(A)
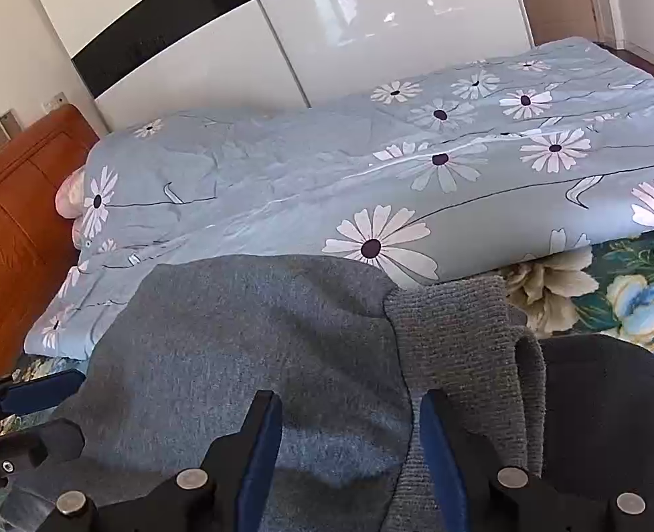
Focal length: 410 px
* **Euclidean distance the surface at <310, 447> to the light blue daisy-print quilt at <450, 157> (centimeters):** 75.7
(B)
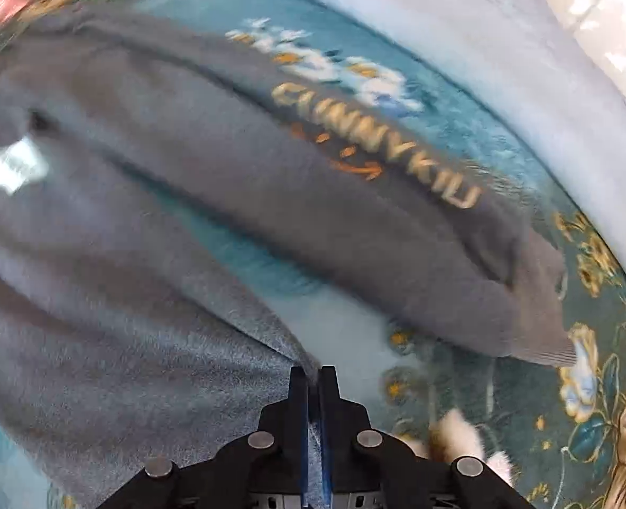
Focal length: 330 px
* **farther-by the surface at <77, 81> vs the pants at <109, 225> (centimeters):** 5.2
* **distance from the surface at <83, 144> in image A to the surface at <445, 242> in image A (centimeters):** 182.2
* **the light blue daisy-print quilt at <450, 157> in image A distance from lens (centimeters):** 77.9
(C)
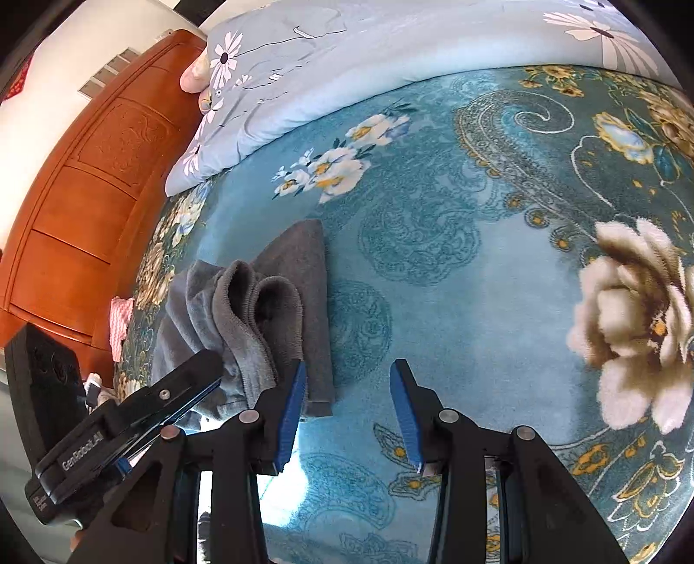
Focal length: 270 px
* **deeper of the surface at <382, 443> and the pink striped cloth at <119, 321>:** pink striped cloth at <119, 321>
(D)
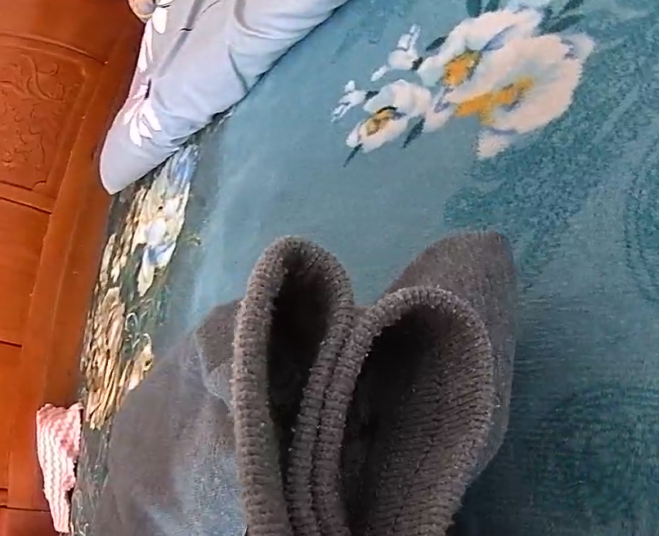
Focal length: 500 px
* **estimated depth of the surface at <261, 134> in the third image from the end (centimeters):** 21.0
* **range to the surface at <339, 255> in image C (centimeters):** 26.8
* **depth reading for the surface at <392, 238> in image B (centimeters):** 18.2
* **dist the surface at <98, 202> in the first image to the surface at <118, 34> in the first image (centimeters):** 108.0
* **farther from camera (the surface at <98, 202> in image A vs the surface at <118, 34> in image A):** surface at <118, 34> in image A
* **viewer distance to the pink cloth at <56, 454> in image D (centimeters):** 70.9
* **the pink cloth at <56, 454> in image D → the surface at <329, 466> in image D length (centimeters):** 81.6
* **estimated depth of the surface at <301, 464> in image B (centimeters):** 6.8
